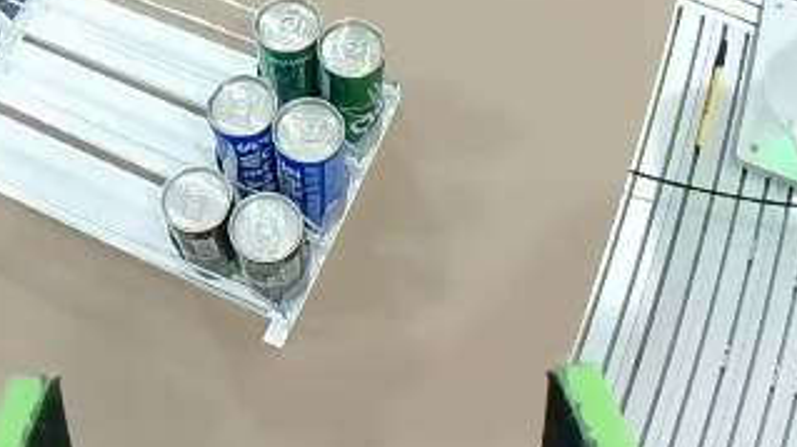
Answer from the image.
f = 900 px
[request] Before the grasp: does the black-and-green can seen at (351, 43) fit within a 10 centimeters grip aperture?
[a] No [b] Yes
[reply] [b] Yes
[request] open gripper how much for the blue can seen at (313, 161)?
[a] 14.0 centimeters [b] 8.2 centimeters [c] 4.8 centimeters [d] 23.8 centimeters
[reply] [c] 4.8 centimeters
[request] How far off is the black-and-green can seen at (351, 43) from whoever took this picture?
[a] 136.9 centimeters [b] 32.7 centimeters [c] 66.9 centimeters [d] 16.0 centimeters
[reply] [c] 66.9 centimeters
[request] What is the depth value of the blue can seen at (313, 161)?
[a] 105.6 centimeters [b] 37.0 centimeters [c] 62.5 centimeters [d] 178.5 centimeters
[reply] [c] 62.5 centimeters
